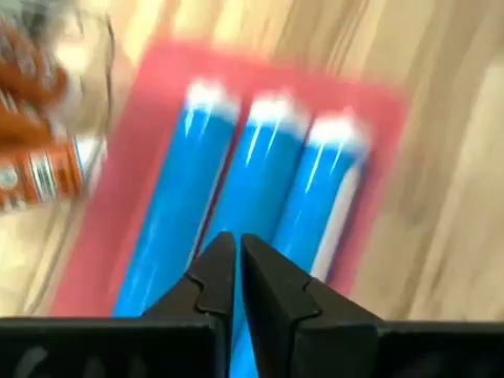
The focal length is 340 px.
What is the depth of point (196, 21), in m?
0.306
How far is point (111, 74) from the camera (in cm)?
31.9
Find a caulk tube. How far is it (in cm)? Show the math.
Location: (193, 163)
Endpoints: (152, 194), (206, 213)
Size in the image = sqrt((206 - 152)**2 + (213 - 194)**2) = 57 px
Actual size ~ 4.2 cm
Distance = focal length * actual size / size in the image = 340 * 4.2 / 57 = 25.1 cm
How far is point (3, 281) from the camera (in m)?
0.325
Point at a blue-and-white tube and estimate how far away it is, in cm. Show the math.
Location: (247, 213)
Endpoints: (231, 165), (289, 185)
Size in the image = sqrt((289 - 231)**2 + (185 - 165)**2) = 61 px
Actual size ~ 4.4 cm
Distance = focal length * actual size / size in the image = 340 * 4.4 / 61 = 24.5 cm
